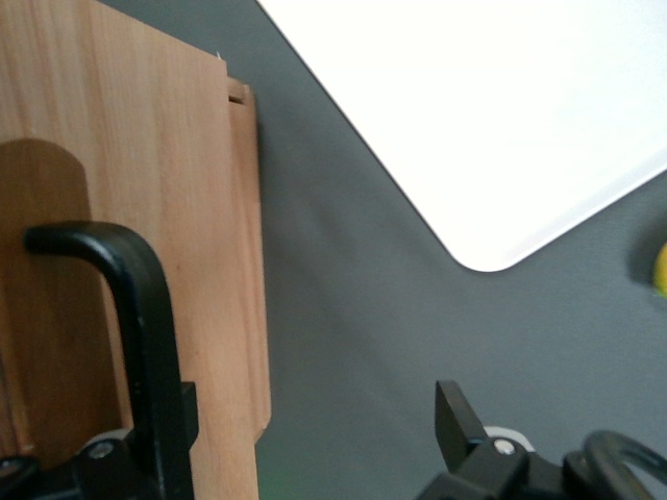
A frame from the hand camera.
You point straight at the black bar handle @ 141,314 after moving 4.0 cm left and 4.3 cm up.
